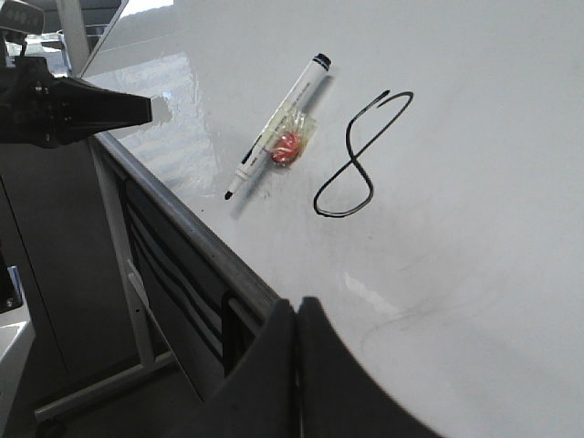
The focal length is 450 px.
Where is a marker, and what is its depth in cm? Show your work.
Location: (313, 75)
Edges: (226, 199), (326, 57)
Apparent size = √((326 - 226)² + (199 - 57)²) = 174 px
Real size ≈ 14.9 cm
Depth = focal length · real size / apparent size = 450 · 14.9 / 174 = 38.5 cm
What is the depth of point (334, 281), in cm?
29.1
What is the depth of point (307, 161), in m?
0.352
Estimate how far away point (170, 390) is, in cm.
133.6
